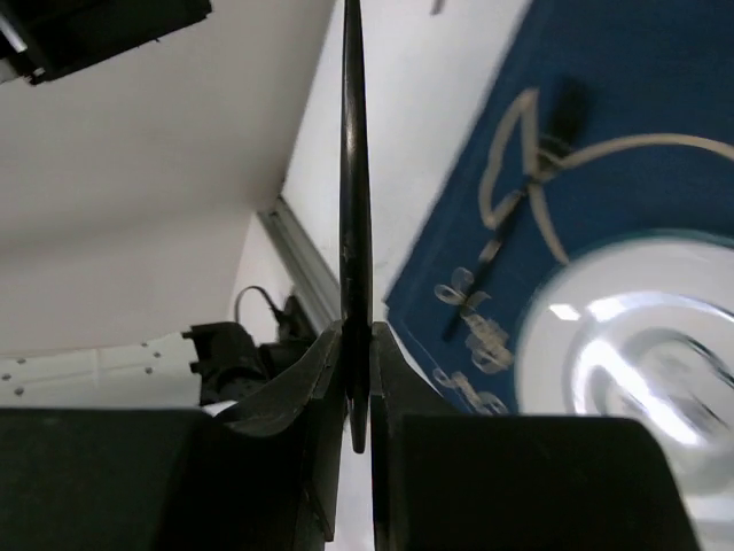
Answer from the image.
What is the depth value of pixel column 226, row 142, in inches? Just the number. 25.6
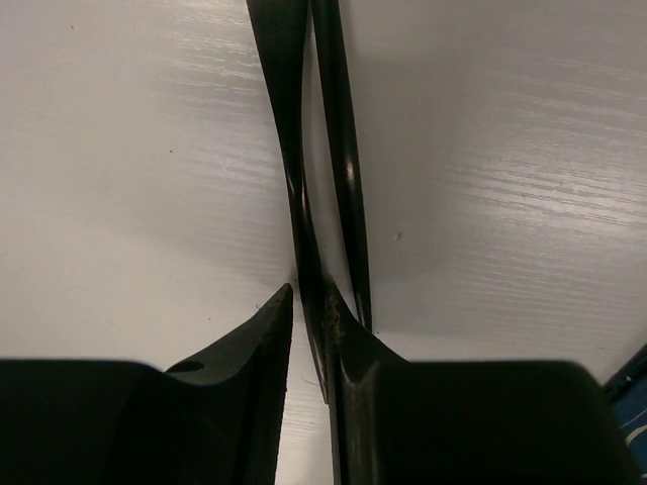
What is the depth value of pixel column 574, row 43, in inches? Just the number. 3.6
